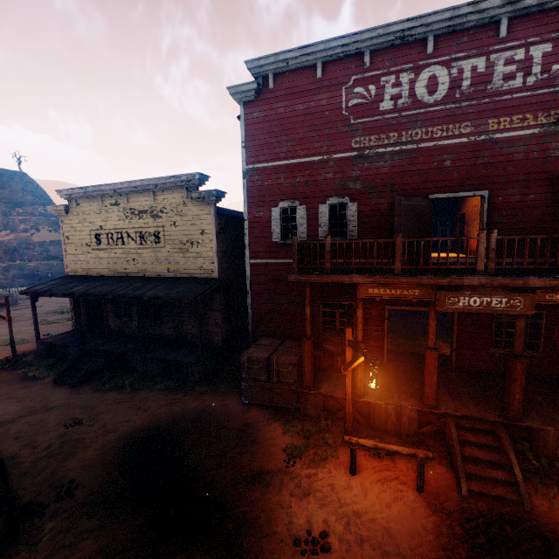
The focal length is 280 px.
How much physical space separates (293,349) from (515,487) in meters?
6.71

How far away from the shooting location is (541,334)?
9.27m

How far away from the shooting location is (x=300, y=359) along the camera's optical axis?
989 cm

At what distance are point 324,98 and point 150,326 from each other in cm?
1320

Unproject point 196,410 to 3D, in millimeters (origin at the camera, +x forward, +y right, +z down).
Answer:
(9883, -2919, 4617)

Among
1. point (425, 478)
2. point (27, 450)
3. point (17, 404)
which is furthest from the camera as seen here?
point (17, 404)

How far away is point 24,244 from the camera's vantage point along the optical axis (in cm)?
4044

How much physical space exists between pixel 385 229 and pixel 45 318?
27.6m

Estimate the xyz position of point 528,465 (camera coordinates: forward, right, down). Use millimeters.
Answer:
(6953, 6203, 4639)

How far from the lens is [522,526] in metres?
5.62

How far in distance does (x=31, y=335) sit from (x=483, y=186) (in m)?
26.3

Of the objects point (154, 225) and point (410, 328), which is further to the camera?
point (410, 328)

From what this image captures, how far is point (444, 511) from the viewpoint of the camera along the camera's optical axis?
5.96m

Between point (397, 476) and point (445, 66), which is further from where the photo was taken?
point (445, 66)

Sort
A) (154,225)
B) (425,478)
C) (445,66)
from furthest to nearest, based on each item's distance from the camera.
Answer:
(154,225), (445,66), (425,478)

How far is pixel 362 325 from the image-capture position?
8500mm

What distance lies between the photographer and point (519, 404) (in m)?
7.35

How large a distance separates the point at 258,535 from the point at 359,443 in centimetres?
293

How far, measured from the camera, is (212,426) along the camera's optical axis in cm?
896

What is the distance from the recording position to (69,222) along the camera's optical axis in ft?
51.2

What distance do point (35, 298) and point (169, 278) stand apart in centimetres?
774

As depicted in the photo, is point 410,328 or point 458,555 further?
point 410,328

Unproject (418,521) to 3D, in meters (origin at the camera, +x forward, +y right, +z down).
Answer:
(5.76, 2.87, 5.00)
